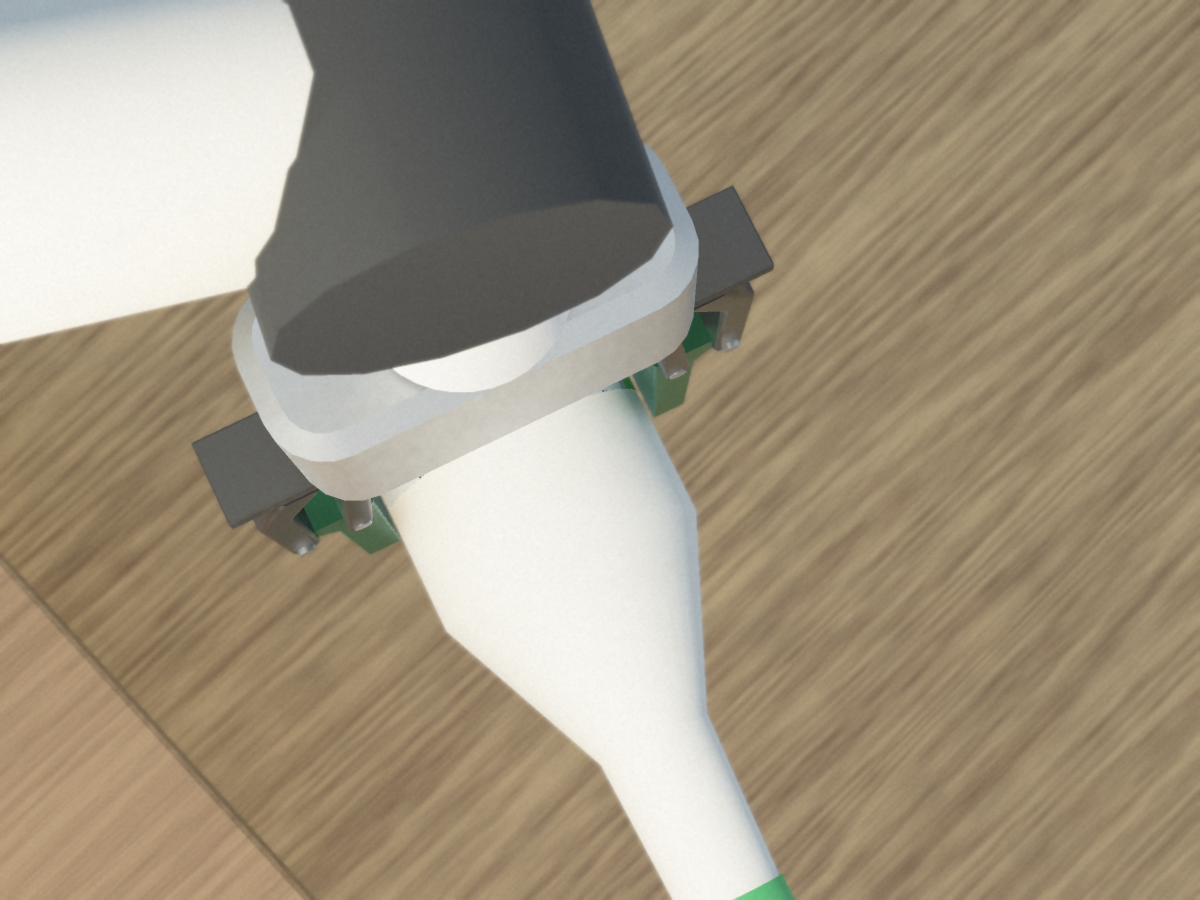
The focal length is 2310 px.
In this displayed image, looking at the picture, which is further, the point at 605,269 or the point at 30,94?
the point at 605,269

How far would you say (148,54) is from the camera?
0.305 m

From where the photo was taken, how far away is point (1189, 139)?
5.751 ft

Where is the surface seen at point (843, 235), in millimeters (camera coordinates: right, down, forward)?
(183, -161, 1735)

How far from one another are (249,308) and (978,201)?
134.1 centimetres

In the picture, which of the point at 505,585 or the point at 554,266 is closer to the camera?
the point at 554,266

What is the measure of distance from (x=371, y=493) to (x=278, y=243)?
0.606 ft

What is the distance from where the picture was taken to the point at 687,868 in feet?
1.980

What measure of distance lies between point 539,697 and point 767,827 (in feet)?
3.470

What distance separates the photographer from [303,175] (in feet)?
1.020

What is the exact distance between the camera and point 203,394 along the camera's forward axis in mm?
1705

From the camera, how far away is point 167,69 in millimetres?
306

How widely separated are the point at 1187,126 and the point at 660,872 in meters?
1.273

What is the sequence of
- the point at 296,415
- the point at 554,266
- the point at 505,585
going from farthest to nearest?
the point at 505,585
the point at 296,415
the point at 554,266

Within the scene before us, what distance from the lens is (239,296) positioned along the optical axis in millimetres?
1720

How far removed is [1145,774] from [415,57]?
143.5 cm

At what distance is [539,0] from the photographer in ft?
1.049

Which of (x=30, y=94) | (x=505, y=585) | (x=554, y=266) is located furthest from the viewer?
(x=505, y=585)

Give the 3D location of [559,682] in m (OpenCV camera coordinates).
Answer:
(-0.011, 0.061, 0.606)

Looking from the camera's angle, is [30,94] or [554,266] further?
[554,266]

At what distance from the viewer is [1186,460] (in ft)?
5.580

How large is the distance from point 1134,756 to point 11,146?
57.36 inches

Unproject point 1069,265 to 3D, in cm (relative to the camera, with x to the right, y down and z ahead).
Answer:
(35.3, -13.9, 173.1)
